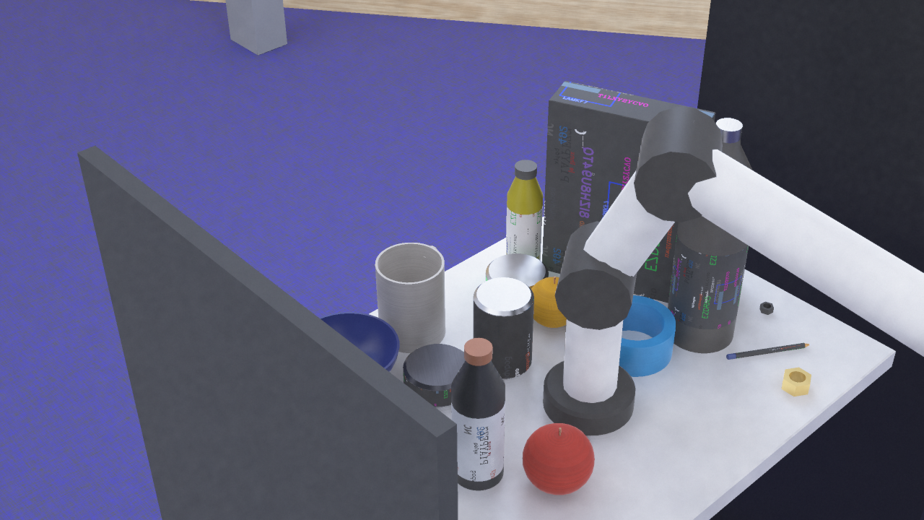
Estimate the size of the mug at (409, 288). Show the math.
True size ~ 14.0 cm
Edge pixels: (409, 242), (411, 351)
Apparent size = sqrt((411 - 409)**2 + (351 - 242)**2) = 109 px
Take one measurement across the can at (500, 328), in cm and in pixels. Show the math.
True size ~ 7.2 cm
Edge pixels: (473, 328), (533, 328)
Apparent size = 533 - 473 = 60 px
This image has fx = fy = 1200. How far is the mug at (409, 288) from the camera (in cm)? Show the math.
Depth = focal length * true size / apparent size = 1200 * 14.0 / 109 = 154.1 cm
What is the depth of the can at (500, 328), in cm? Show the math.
Depth = focal length * true size / apparent size = 1200 * 7.2 / 60 = 144.0 cm
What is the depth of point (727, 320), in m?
1.515
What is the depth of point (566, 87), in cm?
154.9
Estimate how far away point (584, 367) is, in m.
1.387
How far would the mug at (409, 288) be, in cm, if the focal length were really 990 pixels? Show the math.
Depth = focal length * true size / apparent size = 990 * 14.0 / 109 = 127.2 cm
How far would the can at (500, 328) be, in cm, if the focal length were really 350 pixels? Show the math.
Depth = focal length * true size / apparent size = 350 * 7.2 / 60 = 42.0 cm
